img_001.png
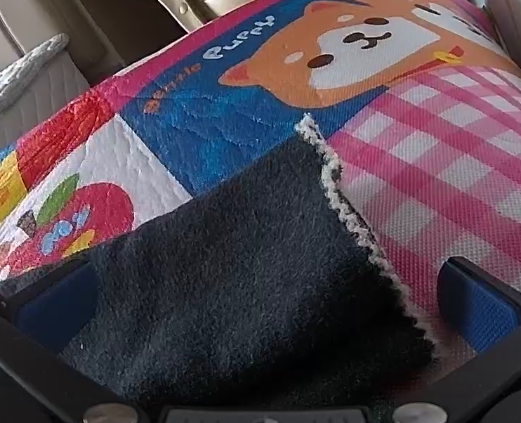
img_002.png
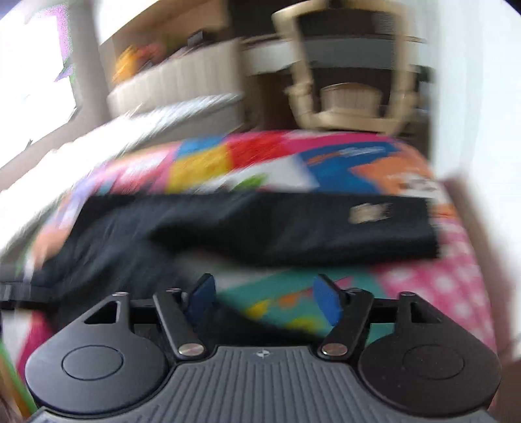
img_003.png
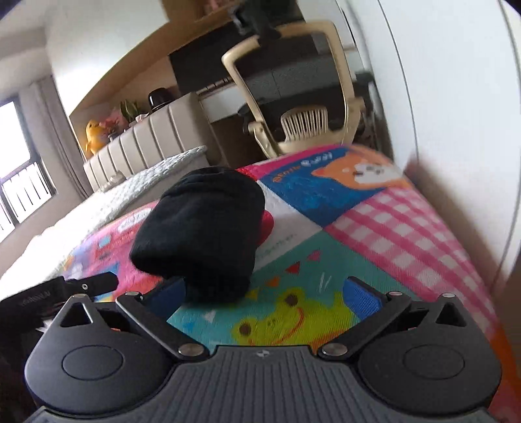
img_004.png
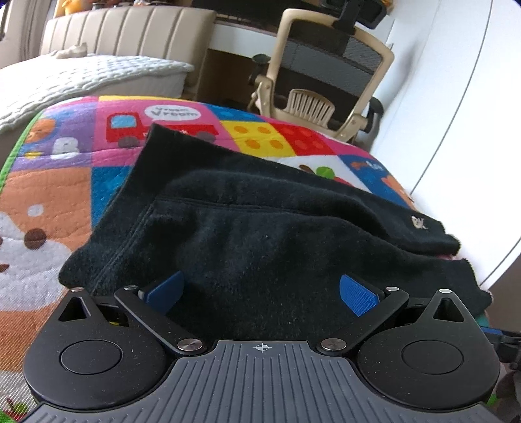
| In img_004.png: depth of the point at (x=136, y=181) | 19 cm |
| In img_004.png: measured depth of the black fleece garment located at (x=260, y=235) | 19 cm |
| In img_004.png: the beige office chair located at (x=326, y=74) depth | 84 cm |
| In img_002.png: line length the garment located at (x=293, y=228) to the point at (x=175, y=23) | 223 cm |
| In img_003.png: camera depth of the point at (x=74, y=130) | 160 cm |
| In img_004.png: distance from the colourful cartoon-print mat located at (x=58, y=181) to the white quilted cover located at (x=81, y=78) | 62 cm |
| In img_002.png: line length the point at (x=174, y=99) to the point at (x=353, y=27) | 116 cm |
